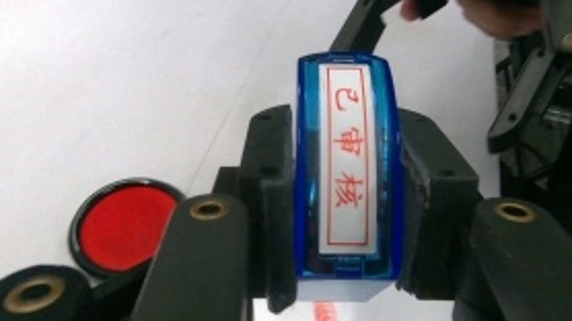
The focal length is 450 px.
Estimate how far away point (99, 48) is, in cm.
36.5
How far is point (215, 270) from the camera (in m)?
0.063
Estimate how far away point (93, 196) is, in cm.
25.9
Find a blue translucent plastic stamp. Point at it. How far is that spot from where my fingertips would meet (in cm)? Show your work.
Where the fingertips would meet: pixel (326, 168), depth ≈ 10.8 cm
Blue translucent plastic stamp: pixel (346, 161), depth ≈ 9.8 cm
Ahead = object depth - fingertip depth = 9.8 - 10.8 = -1.0 cm
Right of the fingertips ≈ 0.4 cm
Down from the fingertips ≈ -0.1 cm
Straight-line distance = sqrt(ahead^2 + right^2 + down^2) = sqrt((-1.0)^2 + 0.4^2 + (-0.1)^2) = 1.1 cm
